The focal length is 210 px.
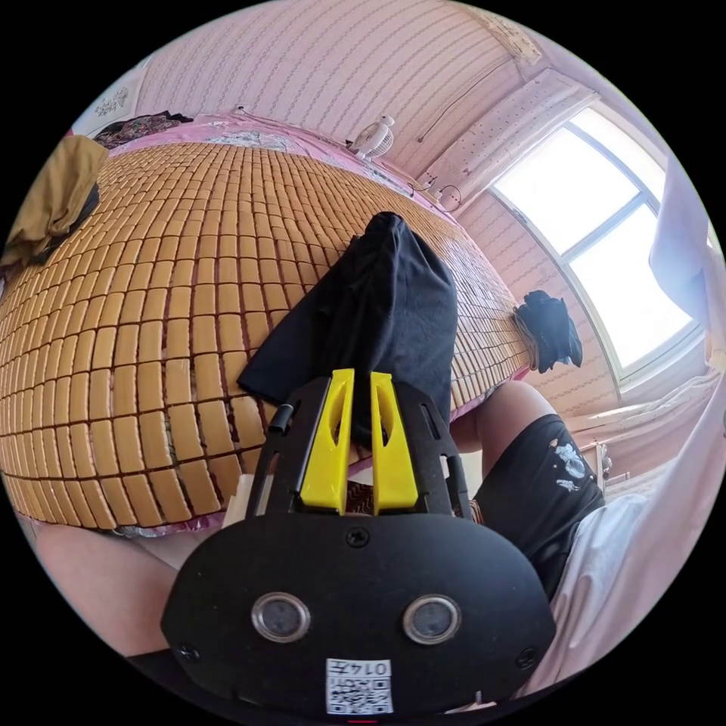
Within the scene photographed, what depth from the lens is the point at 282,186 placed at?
11.25 inches

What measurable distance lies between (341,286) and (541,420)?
36.1 cm

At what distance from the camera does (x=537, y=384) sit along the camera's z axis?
113.2 cm

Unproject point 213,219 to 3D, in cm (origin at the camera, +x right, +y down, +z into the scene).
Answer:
(-18.3, -17.9, 17.6)

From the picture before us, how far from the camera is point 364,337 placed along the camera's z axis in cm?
17.4

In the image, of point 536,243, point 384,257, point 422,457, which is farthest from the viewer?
point 536,243

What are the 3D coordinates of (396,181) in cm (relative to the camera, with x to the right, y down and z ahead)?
(14.3, -89.3, 77.1)

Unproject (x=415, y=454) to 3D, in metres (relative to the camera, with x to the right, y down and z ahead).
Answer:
(0.018, 0.031, 0.073)

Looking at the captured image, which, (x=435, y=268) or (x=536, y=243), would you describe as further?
(x=536, y=243)

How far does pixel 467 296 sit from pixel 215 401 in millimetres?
510

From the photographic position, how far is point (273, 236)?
0.216 metres

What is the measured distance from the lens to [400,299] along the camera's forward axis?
0.209 meters

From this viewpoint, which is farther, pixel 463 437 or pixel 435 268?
pixel 463 437

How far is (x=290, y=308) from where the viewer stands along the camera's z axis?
0.615 ft

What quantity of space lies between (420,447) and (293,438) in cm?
4.9

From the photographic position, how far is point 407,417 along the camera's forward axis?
8.8 cm

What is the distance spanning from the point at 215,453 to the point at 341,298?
171 mm

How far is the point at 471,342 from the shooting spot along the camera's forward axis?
34.8 centimetres

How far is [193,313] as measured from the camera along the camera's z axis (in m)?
0.134

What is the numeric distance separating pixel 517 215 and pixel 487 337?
1454 millimetres

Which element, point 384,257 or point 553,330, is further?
point 553,330

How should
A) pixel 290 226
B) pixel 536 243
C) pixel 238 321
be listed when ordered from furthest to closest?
pixel 536 243, pixel 290 226, pixel 238 321

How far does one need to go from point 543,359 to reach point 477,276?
347mm
